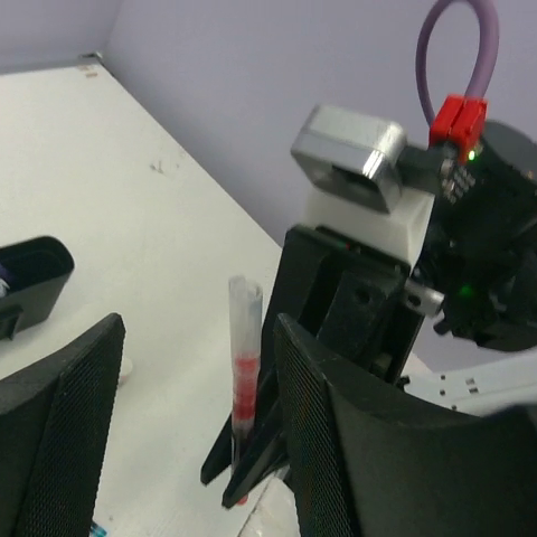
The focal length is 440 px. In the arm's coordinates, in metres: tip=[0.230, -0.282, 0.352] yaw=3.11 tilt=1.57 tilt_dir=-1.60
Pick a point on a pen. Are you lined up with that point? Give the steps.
Pen: at (245, 391)
Spot straight below the gripper: (16, 535)
Offset right in the picture ≈ 0.033 m
Offset up in the picture ≈ 0.000 m
Picture right, in the arm's axes = (cos(yaw), sin(yaw)) = (cos(3.11), sin(3.11)) = (-1.000, 0.032)
Picture up, in the arm's axes = (-sin(yaw), cos(yaw)) = (-0.032, -1.000)
Move = offset right × picture right + offset up × picture up = 0.033 × (-1.000, 0.032) + 0.000 × (-0.032, -1.000) = (-0.033, 0.001) m
Goal = tip + move = (0.230, -0.282) + (-0.033, 0.001) = (0.197, -0.281) m
Distance to move = √((-0.033)² + 0.001²) = 0.033 m
Lined up (within 0.02 m)? 0.033 ≥ 0.02, so no
